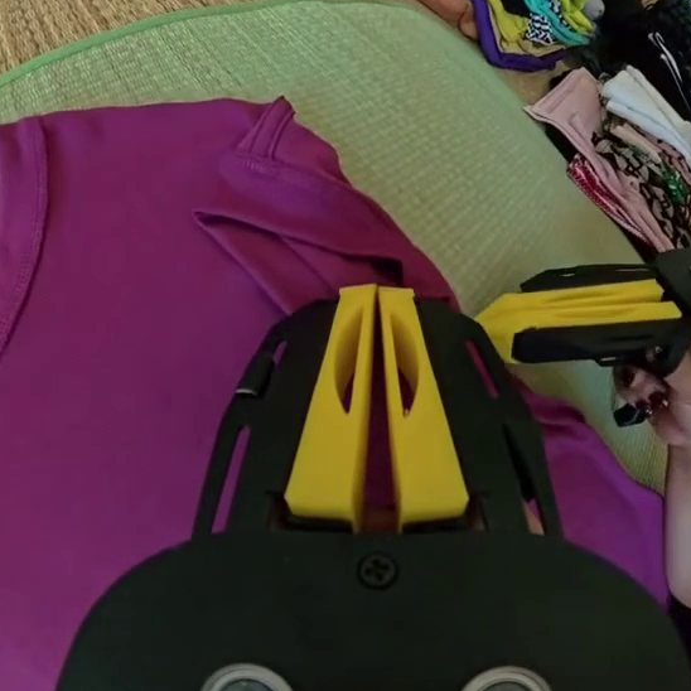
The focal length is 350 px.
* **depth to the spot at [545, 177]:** 352 mm.
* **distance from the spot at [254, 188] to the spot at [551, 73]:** 748 mm.
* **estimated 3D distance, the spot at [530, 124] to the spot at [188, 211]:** 455 mm.
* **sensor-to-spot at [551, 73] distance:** 522 mm.
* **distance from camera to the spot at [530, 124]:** 383 mm.
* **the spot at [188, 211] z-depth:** 182 mm.
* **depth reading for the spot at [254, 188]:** 194 mm.
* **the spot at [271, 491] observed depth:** 69 mm.
